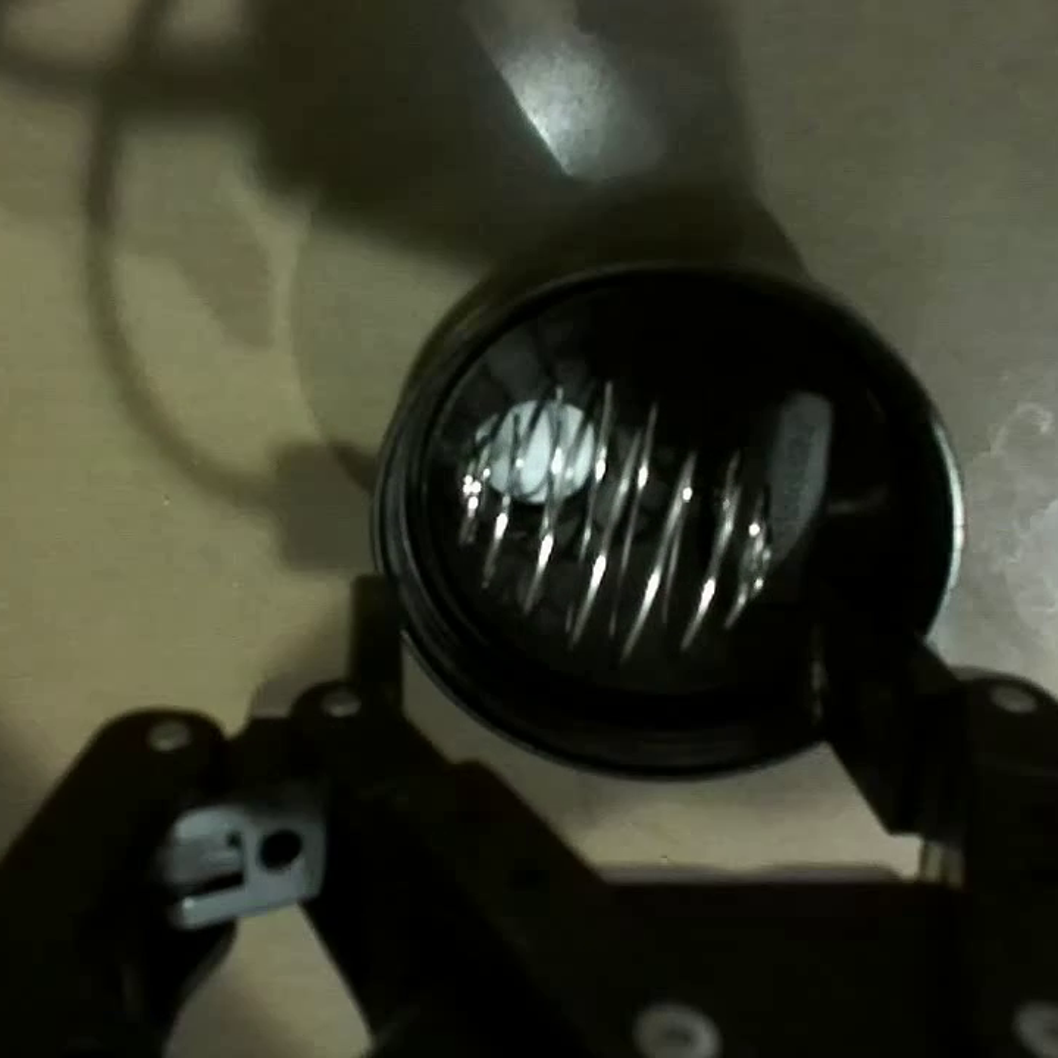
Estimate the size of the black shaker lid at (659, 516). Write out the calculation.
Actual size ≈ 9.4 cm
Opposite edges: (382, 440), (943, 594)
Size in the image = √((943 - 382)² + (594 - 440)²) = 582 px
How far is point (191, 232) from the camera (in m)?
0.225
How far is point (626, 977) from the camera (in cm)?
7.3
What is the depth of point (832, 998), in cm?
8.2
